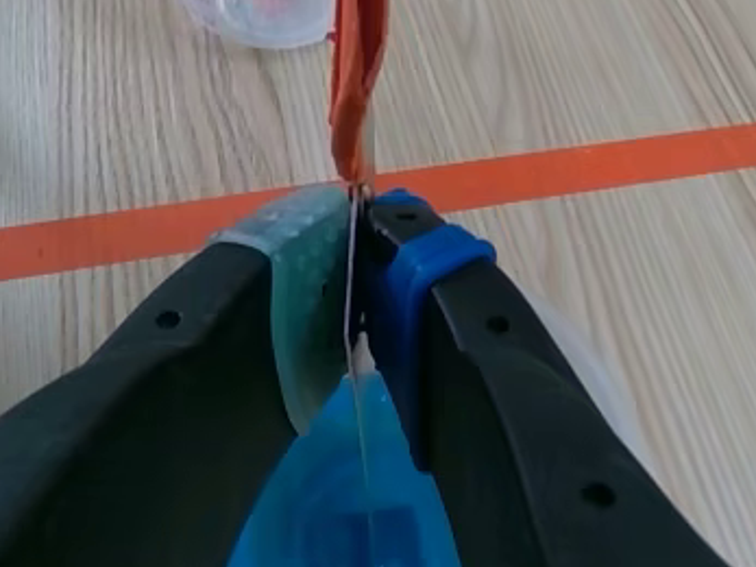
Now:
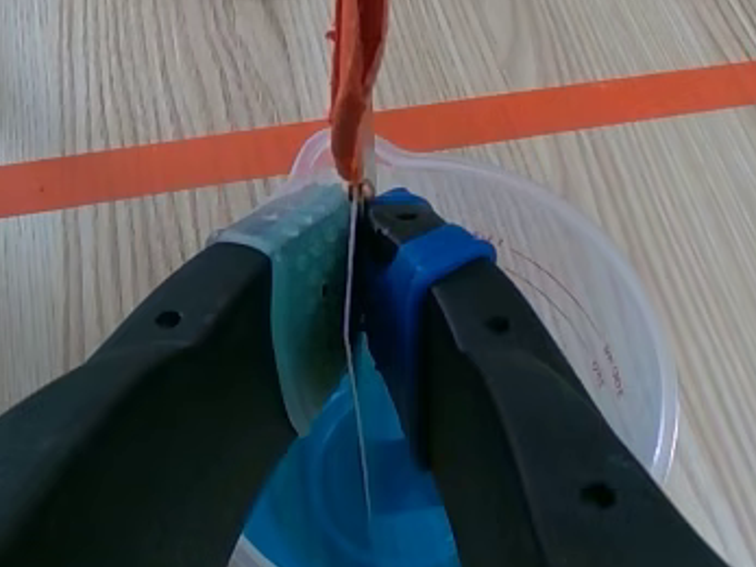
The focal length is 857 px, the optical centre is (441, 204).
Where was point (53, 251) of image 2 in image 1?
[50, 315]
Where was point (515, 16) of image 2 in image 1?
[503, 79]
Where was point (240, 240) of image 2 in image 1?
on the gripper
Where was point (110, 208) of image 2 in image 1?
[106, 271]
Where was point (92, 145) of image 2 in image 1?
[89, 208]
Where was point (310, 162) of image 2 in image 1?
hidden
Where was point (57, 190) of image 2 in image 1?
[55, 253]
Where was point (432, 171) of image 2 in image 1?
hidden
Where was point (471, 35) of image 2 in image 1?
[460, 99]
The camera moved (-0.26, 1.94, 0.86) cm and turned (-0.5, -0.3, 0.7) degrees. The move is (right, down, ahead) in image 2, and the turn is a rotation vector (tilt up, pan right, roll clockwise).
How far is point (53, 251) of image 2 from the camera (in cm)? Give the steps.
In image 1: (50, 315)
Lens distortion: small
Without the rotation = (50, 315) rotated by (0.5, 0.3, -0.7) degrees = (57, 312)
Shift in y = 312 - 251 = 61 px
Pixels from centre = 312 - 204 = 108 px
Depth = (focal length × move down - pixels from centre × move ahead) / shift = (857 × 1.94 - 108 × 0.86) / 61 = (1662.58 - 92.88) / 61 = 1569.7 / 61 = 25.7 cm
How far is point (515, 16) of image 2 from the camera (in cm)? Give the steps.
In image 1: (503, 79)
Lens distortion: small
Without the rotation = (503, 79) rotated by (0.5, 0.3, -0.7) degrees = (506, 71)
Shift in y = 71 - 16 = 55 px
Pixels from centre = 71 - 204 = -133 px
Depth = (focal length × move down - pixels from centre × move ahead) / shift = (857 × 1.94 - (-133) × 0.86) / 55 = (1662.58 - (-114.38)) / 55 = 1776.96 / 55 = 32.3 cm
